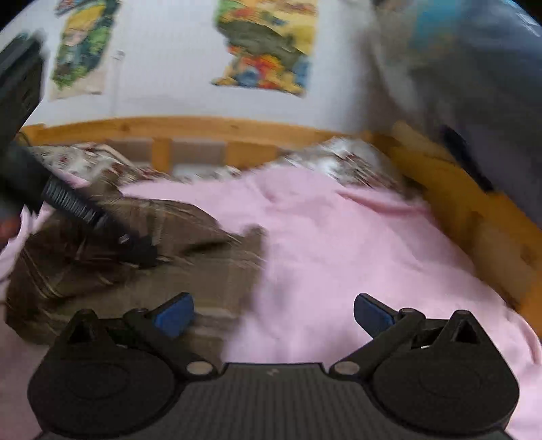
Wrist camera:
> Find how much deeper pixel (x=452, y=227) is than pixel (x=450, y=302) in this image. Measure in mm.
108 millimetres
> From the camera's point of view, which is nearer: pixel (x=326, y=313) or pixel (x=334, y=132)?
pixel (x=326, y=313)
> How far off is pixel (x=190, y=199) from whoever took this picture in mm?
440 millimetres
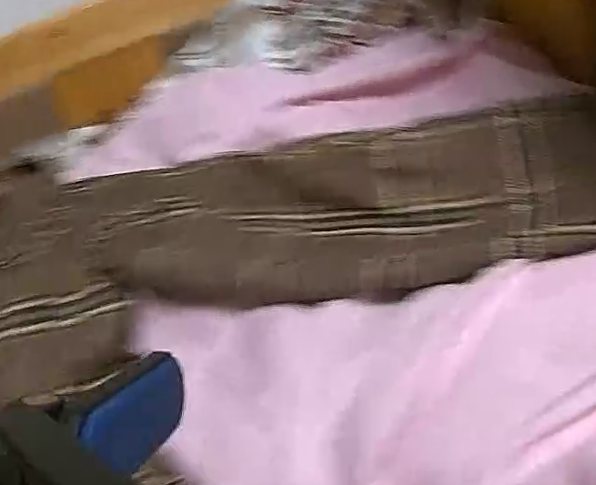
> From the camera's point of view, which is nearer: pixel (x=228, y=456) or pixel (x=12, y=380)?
pixel (x=228, y=456)
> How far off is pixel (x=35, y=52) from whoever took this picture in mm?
634 millimetres
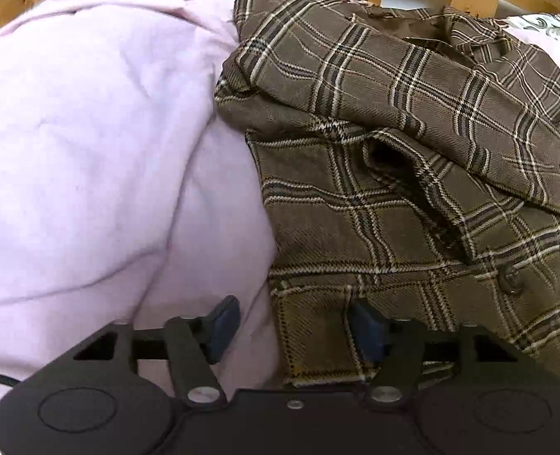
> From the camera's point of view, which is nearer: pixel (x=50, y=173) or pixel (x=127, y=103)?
pixel (x=50, y=173)
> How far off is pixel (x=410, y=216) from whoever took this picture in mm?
188 millimetres
